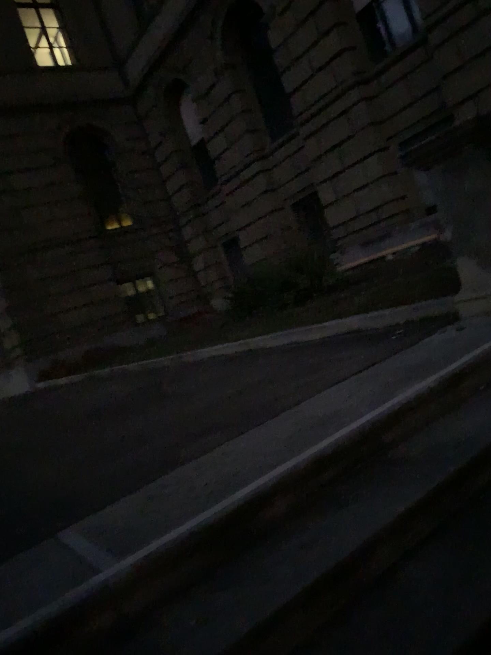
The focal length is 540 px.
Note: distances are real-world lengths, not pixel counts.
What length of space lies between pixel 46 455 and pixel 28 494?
110 centimetres

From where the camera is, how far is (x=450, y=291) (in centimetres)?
387

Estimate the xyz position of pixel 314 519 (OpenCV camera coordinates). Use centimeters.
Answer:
(22, 62, 170)

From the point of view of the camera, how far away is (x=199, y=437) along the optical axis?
275cm

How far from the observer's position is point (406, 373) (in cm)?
250

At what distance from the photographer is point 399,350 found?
309 cm

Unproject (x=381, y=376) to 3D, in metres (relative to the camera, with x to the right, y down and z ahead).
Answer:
(0.66, 0.27, 2.61)

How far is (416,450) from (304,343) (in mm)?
2738

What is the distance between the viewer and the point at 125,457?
2904 millimetres

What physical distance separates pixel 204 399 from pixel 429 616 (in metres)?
2.65

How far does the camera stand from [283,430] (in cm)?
229

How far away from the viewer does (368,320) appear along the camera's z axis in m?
4.28

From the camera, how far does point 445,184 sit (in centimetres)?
315

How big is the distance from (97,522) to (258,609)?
0.83m

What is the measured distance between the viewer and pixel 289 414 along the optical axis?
2492 millimetres

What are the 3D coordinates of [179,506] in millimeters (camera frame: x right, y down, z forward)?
(-217, 621, 1809)
